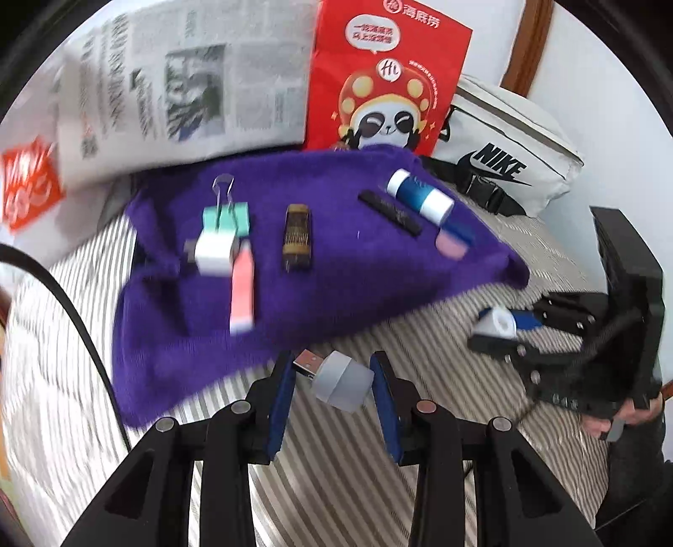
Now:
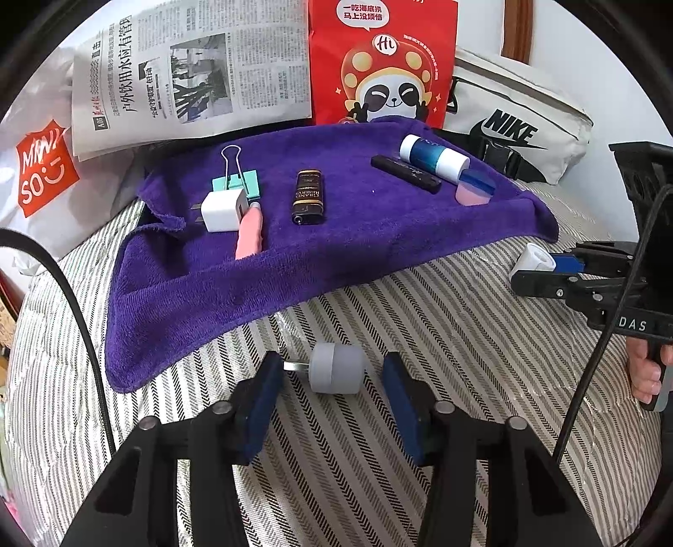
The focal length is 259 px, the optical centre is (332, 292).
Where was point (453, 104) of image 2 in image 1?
[446, 132]
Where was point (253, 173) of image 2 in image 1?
[244, 206]
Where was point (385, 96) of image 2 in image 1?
[380, 123]
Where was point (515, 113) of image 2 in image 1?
[506, 148]
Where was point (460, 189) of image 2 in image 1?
[441, 236]
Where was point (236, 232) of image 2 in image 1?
[229, 279]
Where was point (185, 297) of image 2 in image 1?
[192, 358]
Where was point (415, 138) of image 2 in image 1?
[405, 174]
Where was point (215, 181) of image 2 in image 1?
[205, 213]
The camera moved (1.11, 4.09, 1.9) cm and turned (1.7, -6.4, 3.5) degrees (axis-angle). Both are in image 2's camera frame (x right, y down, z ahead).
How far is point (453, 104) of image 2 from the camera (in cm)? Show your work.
Match in image 1: (446, 132)
Lens distortion: too large to triangulate
Estimated depth: about 30.1 cm
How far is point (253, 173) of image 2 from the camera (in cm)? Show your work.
Match in image 1: (244, 206)
Lens distortion: too large to triangulate
Estimated depth: about 20.3 cm
